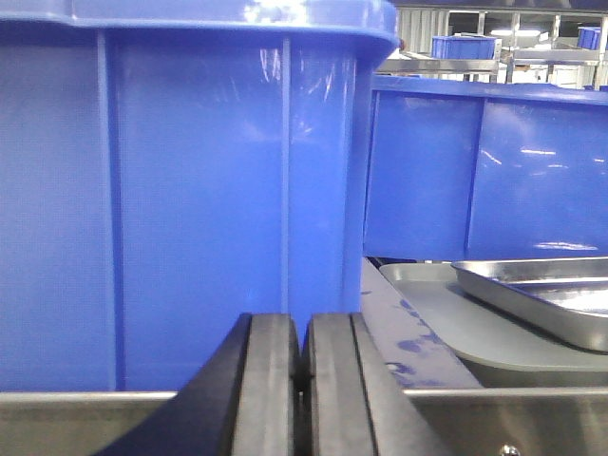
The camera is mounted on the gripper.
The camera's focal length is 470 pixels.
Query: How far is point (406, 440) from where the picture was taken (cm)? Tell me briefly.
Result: Looking through the camera, point (406, 440) is about 7.2 centimetres away.
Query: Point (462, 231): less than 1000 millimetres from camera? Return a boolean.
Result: True
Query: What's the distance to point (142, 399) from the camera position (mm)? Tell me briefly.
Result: The distance between the lens and point (142, 399) is 209 millimetres.
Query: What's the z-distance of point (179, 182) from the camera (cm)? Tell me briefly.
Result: Point (179, 182) sits 18.5 centimetres from the camera.
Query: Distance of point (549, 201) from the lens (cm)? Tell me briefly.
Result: The z-distance from the camera to point (549, 201) is 46.3 centimetres.
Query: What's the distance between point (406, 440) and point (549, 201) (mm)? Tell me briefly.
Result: Point (406, 440) and point (549, 201) are 459 millimetres apart.
